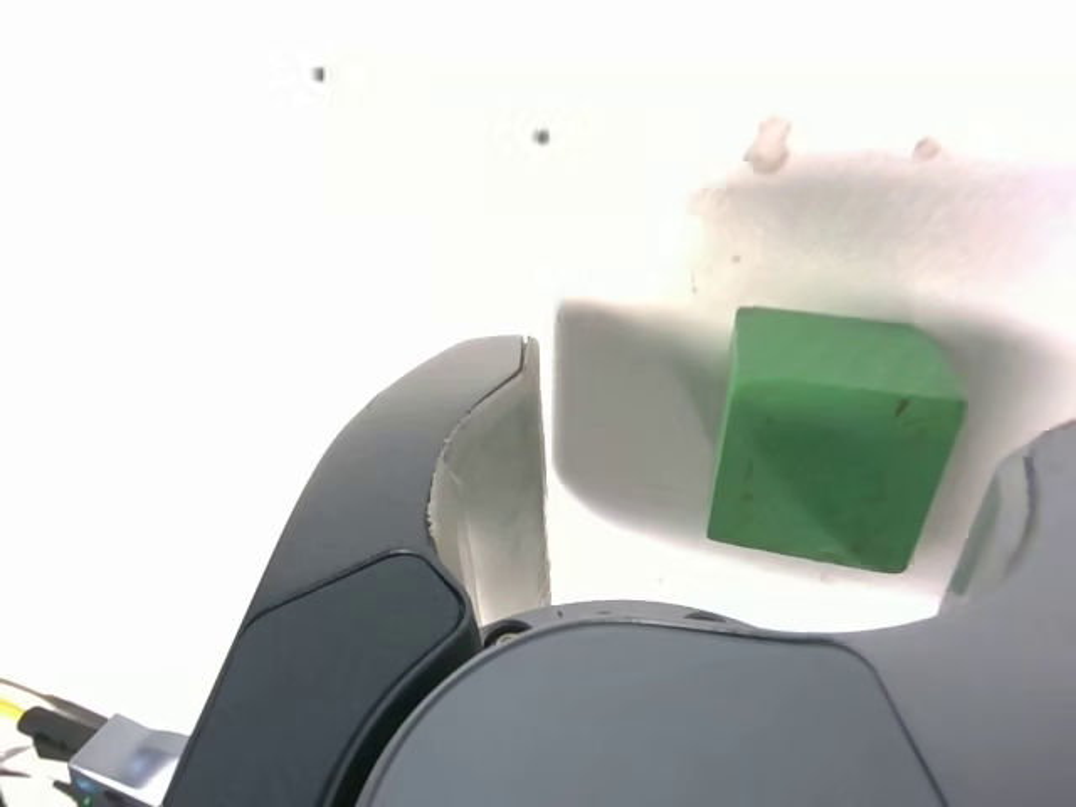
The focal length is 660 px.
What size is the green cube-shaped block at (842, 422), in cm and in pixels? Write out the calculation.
Real size ≈ 5.3 cm
Edges: (824, 560), (856, 320)
Size in the image = √((856 − 824)² + (560 − 320)²) = 242 px
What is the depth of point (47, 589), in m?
0.301
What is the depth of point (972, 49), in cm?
12.3
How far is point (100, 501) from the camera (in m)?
0.261
